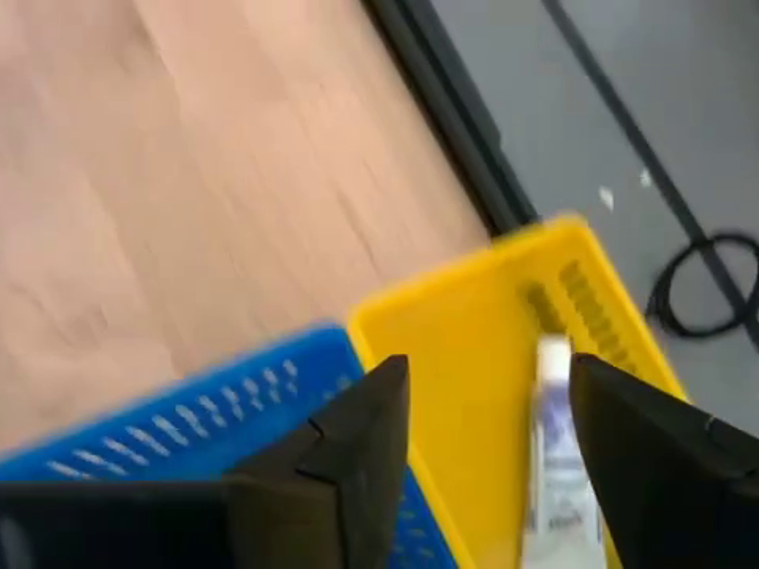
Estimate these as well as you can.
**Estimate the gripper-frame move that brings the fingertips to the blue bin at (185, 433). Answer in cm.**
9.9 left, 5.5 down and 5.2 forward

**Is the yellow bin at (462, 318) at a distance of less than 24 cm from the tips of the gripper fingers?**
yes

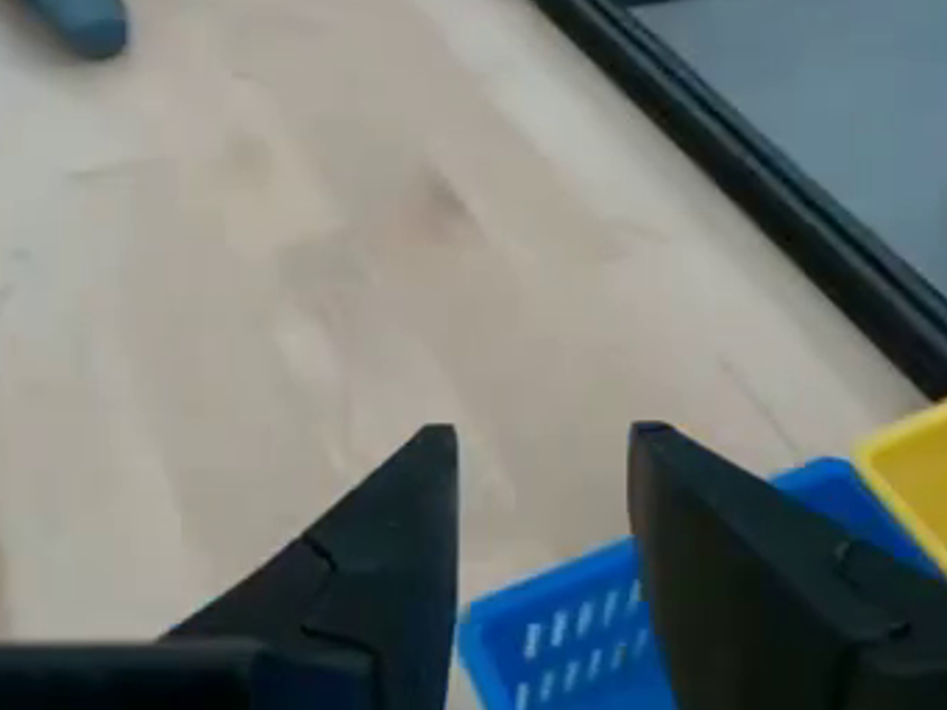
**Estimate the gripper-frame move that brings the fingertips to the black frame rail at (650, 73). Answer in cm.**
8.0 right, 1.0 up and 33.3 forward

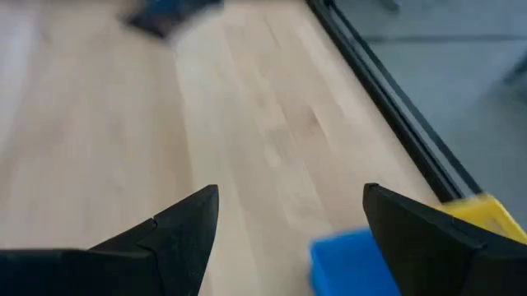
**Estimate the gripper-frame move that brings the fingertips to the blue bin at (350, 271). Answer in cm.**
7.6 right, 15.6 down and 11.3 forward

